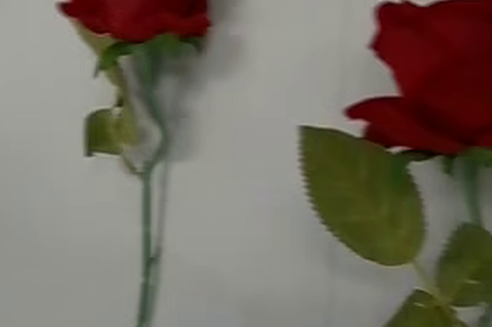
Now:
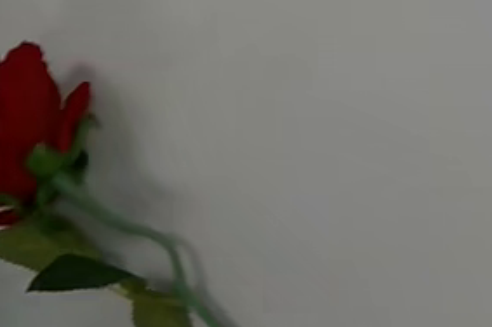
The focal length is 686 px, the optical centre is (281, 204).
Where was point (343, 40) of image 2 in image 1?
out of view
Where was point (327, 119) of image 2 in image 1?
out of view
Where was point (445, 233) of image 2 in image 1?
out of view
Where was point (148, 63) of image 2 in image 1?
out of view
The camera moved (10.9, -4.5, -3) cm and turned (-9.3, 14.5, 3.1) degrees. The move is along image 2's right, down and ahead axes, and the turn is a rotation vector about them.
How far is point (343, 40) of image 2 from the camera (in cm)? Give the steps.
Same point in image 1: out of view, so can't triangulate
Depth by eye ≈ 28.2 cm
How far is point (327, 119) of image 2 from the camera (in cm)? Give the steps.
Same point in image 1: out of view, so can't triangulate
Depth by eye ≈ 29.2 cm
